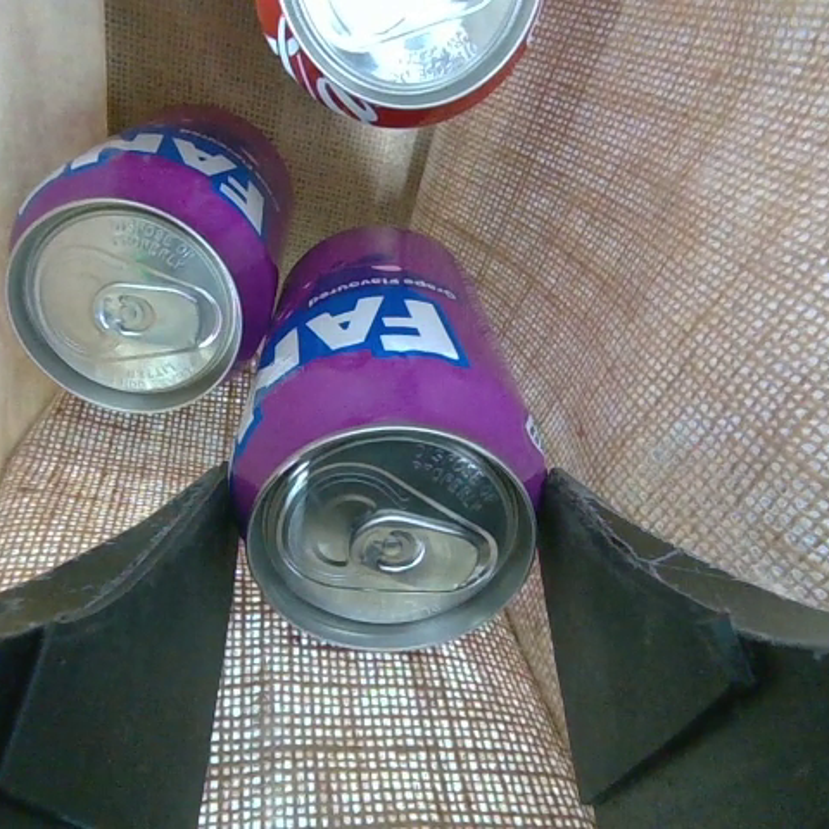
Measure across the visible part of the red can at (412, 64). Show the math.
Actual size ~ 5.1 cm
Opposite edges: (282, 64), (515, 64)
Size in pixels = 515 - 282 = 233 px
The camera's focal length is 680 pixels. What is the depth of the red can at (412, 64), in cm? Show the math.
Depth = focal length * actual size / size in pixels = 680 * 5.1 / 233 = 14.9 cm
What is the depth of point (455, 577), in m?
0.13
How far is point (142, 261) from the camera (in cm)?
15.5
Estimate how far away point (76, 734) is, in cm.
6.9
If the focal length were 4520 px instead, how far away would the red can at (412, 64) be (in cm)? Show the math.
Depth = focal length * actual size / size in pixels = 4520 * 5.1 / 233 = 98.9 cm
